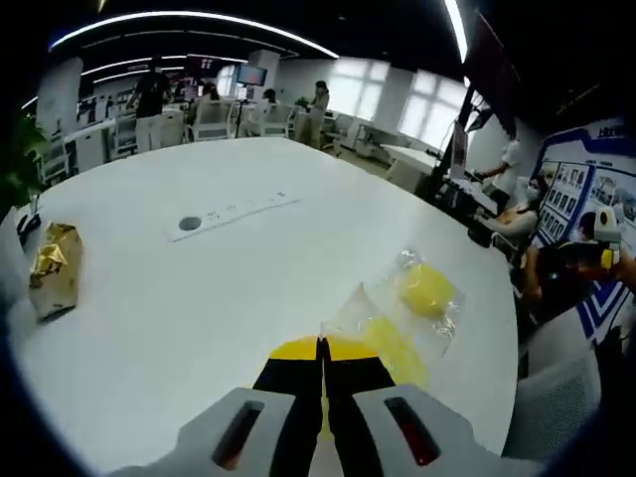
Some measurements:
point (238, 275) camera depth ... 25.4 centimeters
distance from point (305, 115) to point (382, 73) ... 240.9 centimeters
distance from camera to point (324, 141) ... 438.9 centimeters
